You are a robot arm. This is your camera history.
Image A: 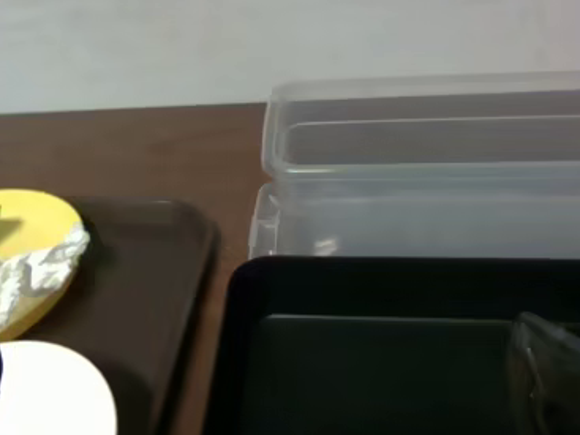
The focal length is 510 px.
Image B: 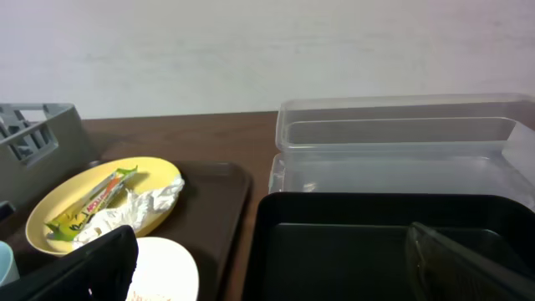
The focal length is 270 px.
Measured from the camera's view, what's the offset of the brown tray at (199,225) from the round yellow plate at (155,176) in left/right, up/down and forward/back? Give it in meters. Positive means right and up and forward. 0.085, -0.053, -0.075
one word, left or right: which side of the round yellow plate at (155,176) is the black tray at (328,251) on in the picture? right
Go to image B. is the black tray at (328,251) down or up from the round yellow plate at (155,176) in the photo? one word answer down
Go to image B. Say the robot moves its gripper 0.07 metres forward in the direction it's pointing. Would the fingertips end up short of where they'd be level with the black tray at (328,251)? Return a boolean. true
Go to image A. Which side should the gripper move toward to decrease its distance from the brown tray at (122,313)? left
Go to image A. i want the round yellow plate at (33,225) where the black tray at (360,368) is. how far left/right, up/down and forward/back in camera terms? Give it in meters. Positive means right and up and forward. 0.231, -0.068, -0.119
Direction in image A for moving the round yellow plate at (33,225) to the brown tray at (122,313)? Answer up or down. down
